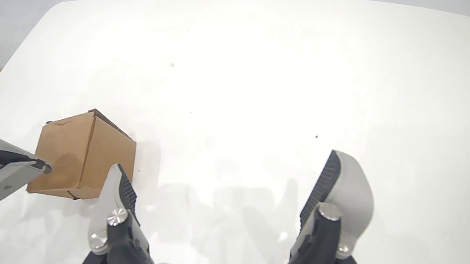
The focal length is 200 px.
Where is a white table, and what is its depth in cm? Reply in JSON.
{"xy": [275, 69], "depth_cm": 28.6}
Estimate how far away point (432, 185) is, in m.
0.193
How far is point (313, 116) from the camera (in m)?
0.248
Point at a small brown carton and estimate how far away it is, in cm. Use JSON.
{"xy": [80, 159], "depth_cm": 19.6}
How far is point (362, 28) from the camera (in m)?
0.279
